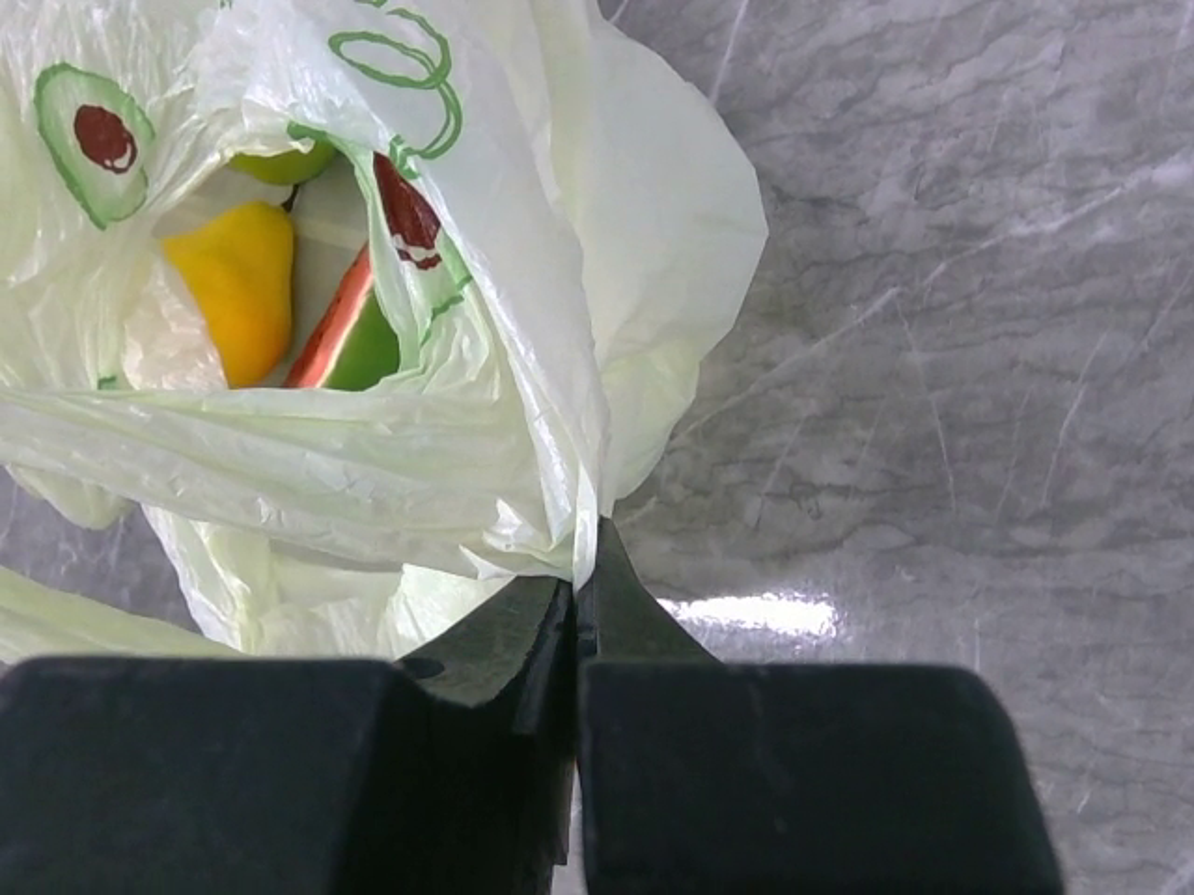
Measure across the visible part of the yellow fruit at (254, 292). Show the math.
Physical size ≈ 6.5 cm
Opposite edges: (218, 217), (284, 353)
Size in pixels = √((284 − 218)² + (353 − 217)²) = 151 px
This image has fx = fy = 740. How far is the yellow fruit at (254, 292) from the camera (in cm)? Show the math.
Depth = focal length × physical size ÷ size in pixels = 740 × 6.5 ÷ 151 = 31.9 cm
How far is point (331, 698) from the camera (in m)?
0.033
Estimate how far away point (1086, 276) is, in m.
0.198
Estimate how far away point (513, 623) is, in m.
0.091
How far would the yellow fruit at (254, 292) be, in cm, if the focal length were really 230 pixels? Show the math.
Depth = focal length × physical size ÷ size in pixels = 230 × 6.5 ÷ 151 = 9.9 cm
